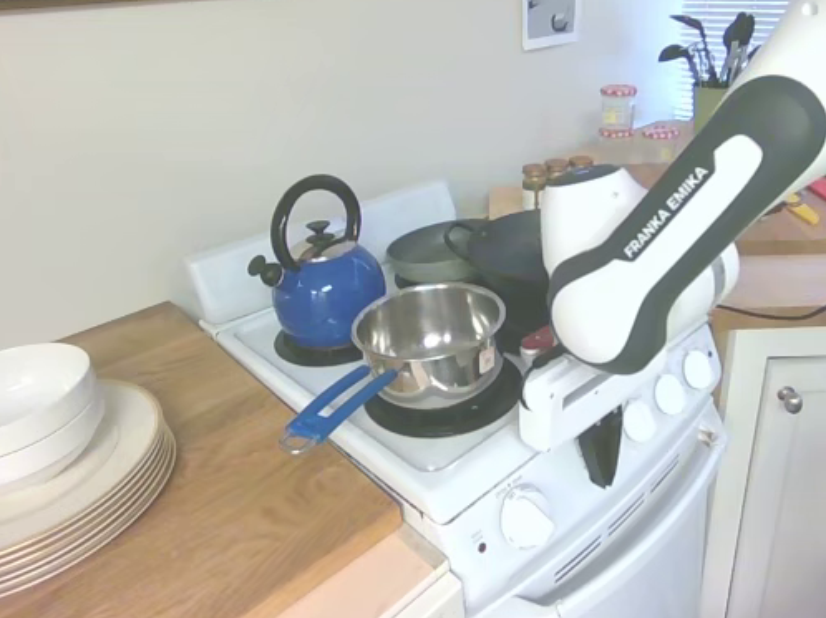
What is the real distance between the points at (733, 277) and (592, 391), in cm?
18.4
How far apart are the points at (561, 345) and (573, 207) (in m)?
0.138
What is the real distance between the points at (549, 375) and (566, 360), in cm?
2.9
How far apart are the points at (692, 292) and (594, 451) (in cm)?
26.4
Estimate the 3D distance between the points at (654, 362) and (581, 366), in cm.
12.1
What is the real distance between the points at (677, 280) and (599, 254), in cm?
5.9
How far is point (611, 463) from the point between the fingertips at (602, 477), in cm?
2.6
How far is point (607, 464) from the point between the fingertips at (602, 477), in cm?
2.9
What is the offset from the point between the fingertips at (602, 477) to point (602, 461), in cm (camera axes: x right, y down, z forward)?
-0.6, -2.7, -2.6
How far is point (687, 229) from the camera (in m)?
0.419
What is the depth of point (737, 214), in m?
0.397
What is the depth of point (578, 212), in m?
0.571
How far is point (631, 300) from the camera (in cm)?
45.4
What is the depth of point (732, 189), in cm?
39.5
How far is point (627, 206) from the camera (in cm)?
55.7
